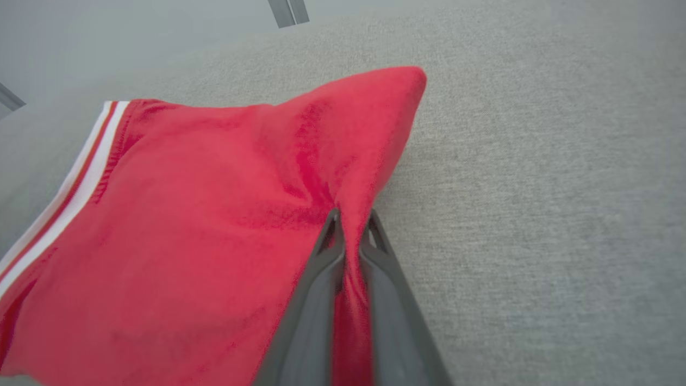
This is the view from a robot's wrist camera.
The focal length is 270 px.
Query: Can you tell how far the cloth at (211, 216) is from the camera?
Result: Close to 12.8 cm.
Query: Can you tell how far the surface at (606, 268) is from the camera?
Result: Close to 9.9 cm.
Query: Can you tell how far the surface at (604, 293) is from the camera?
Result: Close to 9.5 cm.
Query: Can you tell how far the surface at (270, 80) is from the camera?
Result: Close to 22.5 cm.
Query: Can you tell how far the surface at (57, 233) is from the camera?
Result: Close to 14.5 cm.
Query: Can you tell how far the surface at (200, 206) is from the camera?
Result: Close to 13.2 cm.
